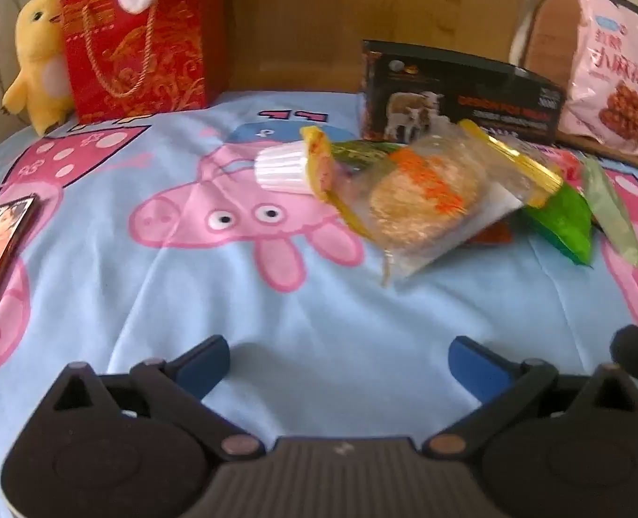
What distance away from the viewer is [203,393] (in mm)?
114

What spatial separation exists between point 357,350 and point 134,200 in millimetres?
195

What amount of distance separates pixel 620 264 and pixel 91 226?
38.5 cm

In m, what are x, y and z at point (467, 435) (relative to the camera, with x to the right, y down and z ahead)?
(0.029, 0.036, 0.060)

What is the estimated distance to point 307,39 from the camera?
41.7 cm

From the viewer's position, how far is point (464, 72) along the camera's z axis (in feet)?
0.823

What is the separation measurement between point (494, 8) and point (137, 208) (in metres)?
0.495

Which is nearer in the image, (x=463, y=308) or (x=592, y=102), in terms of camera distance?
(x=463, y=308)

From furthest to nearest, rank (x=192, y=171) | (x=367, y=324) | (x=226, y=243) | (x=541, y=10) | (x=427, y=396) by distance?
1. (x=541, y=10)
2. (x=192, y=171)
3. (x=226, y=243)
4. (x=367, y=324)
5. (x=427, y=396)

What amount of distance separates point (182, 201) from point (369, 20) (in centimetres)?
36.4

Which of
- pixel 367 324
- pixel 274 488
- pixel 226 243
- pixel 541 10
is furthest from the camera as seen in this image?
pixel 541 10

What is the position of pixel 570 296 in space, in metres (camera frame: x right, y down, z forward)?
(0.149, 0.023, 0.169)

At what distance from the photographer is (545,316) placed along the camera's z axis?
0.524 feet

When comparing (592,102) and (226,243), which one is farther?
(592,102)

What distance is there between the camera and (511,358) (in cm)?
14.3

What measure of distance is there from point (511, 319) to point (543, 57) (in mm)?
459

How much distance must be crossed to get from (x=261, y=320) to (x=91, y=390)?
0.313ft

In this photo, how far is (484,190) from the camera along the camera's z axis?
0.577 feet

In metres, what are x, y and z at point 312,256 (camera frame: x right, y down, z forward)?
(-0.004, -0.001, 0.192)

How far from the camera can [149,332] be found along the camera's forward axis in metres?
0.155

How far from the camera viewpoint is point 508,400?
0.227ft

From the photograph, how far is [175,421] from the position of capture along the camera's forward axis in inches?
2.63

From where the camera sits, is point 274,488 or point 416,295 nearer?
point 274,488
